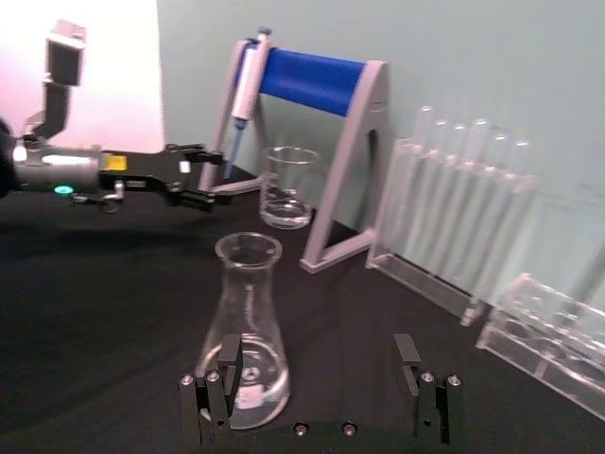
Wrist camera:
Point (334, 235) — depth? 0.616 m
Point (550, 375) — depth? 0.382 m
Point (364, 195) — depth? 0.613 m
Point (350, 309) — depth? 0.447 m
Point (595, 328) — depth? 0.399 m
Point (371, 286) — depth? 0.496 m
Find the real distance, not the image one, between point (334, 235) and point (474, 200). 0.226 m
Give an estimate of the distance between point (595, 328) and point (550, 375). 0.076 m
